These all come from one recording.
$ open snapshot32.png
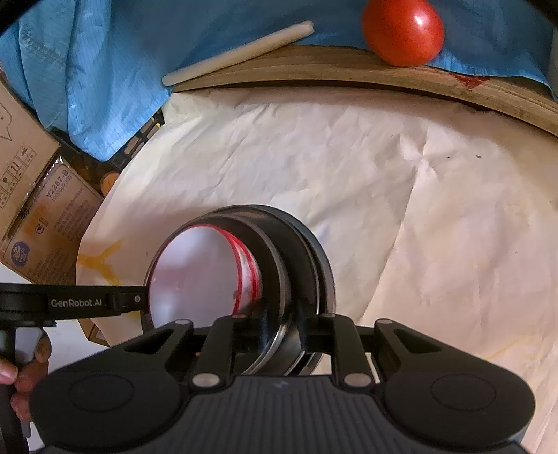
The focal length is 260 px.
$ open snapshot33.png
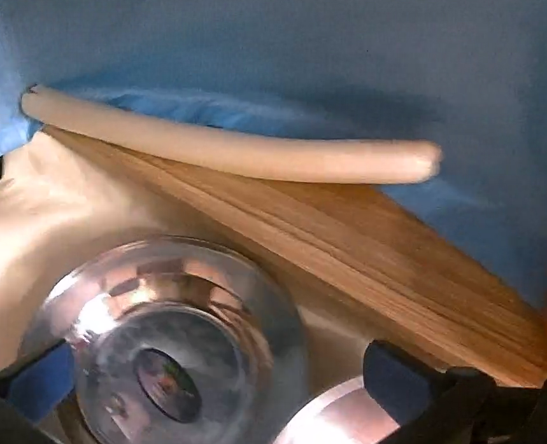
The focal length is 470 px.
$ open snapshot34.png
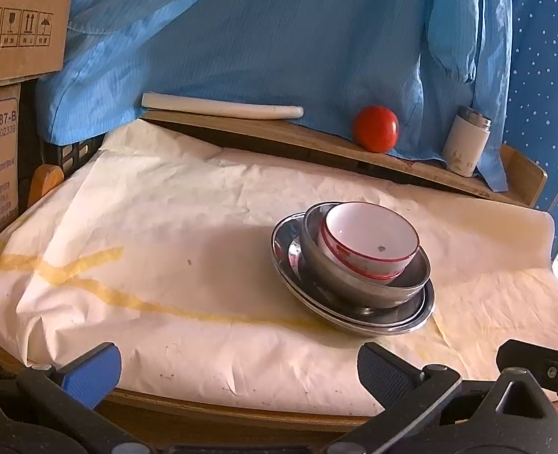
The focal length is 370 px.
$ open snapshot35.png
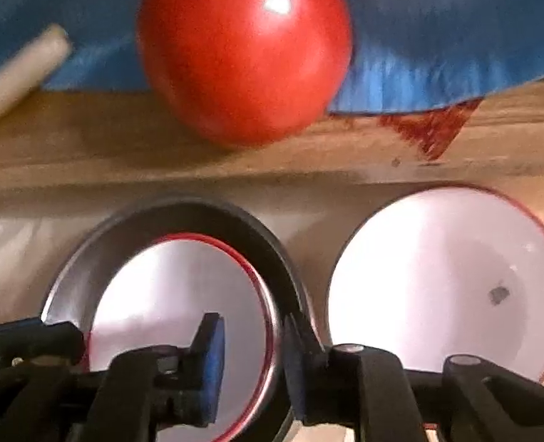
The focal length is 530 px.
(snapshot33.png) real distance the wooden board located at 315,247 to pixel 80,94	17.5 centimetres.
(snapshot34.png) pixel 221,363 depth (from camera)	22.8 centimetres.
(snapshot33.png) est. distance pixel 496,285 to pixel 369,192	7.5 centimetres.
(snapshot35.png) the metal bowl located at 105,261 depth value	21.5 centimetres.
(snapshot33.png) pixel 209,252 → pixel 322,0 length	14.2 centimetres.
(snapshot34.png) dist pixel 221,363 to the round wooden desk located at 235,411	3.3 centimetres.
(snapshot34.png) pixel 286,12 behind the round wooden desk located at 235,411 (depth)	24.2 centimetres.
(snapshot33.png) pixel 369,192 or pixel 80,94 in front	Pixel 369,192.
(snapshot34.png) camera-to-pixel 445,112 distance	55.6 centimetres.
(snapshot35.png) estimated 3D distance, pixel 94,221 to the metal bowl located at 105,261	7.3 centimetres.
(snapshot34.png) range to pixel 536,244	51.7 centimetres.
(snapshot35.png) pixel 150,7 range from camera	14.6 centimetres.
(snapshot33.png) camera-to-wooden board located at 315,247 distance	21.2 centimetres.
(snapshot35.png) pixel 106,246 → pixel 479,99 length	15.7 centimetres.
